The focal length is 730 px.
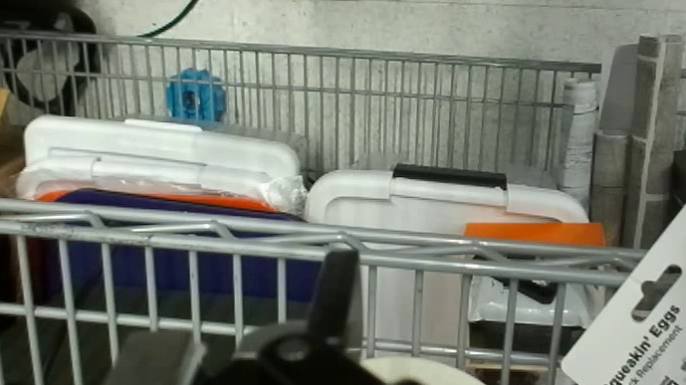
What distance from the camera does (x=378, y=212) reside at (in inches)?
28.91

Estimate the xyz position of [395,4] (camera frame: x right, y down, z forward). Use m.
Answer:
(0.071, -0.249, 0.965)

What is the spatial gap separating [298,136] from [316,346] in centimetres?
87.0

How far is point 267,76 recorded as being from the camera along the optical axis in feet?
3.234

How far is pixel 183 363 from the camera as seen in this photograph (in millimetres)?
112

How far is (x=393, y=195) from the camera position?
727mm

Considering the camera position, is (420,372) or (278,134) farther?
(278,134)

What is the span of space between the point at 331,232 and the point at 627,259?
0.130 metres

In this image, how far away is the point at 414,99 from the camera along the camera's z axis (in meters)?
0.932

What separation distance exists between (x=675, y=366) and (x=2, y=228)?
11.34 inches

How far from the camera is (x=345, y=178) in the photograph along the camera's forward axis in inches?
29.06

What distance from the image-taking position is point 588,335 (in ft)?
0.946

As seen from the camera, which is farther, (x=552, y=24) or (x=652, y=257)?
(x=552, y=24)

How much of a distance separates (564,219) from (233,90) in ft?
1.637

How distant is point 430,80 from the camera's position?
92.1 centimetres

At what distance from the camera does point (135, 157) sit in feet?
2.531

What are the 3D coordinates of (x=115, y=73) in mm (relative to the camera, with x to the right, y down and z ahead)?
(-307, -164, 1049)

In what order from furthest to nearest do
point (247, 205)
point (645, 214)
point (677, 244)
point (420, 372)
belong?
point (645, 214) → point (247, 205) → point (420, 372) → point (677, 244)

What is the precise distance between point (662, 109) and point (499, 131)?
0.689ft

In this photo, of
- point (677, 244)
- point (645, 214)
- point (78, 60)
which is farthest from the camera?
point (78, 60)

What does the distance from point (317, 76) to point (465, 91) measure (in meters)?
0.196

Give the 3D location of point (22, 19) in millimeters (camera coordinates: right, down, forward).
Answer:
(-397, -217, 974)

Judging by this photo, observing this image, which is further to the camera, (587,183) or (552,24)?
(552,24)
